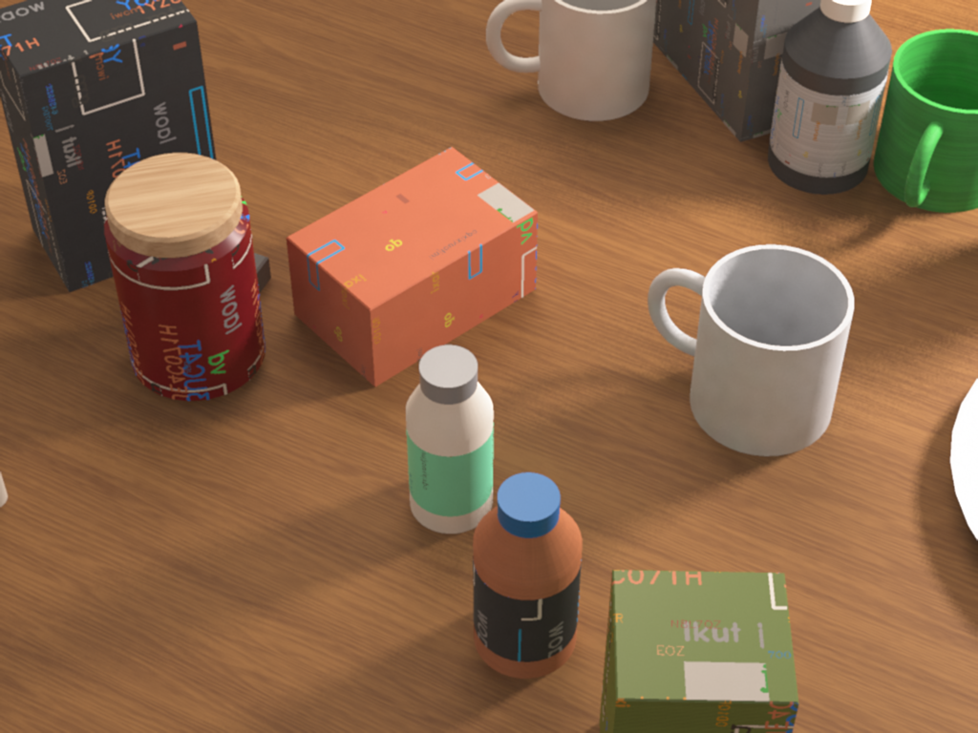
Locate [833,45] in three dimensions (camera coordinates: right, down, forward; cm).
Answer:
(21.2, -19.8, 111.7)

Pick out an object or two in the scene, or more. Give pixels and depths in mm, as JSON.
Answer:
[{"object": "mug", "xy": [926, 132], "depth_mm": 1121}]

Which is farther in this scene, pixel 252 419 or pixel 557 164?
pixel 557 164

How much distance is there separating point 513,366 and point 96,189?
0.269 metres

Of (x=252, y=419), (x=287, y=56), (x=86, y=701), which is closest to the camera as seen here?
(x=86, y=701)

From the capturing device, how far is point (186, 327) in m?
1.012

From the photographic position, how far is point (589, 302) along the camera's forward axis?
1.120 metres

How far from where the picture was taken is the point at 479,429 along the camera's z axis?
0.945 m

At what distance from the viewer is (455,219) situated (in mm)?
1075

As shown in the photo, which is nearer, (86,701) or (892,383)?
(86,701)

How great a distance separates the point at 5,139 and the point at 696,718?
2.229 ft

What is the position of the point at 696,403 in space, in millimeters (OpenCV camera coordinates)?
(120, 21, 1046)

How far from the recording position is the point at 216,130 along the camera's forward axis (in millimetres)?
1233

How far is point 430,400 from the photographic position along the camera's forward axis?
36.84 inches

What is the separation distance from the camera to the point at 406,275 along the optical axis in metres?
1.043

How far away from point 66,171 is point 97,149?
0.073ft

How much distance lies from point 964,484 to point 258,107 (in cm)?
54.7

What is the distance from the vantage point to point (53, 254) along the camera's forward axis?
1127 mm
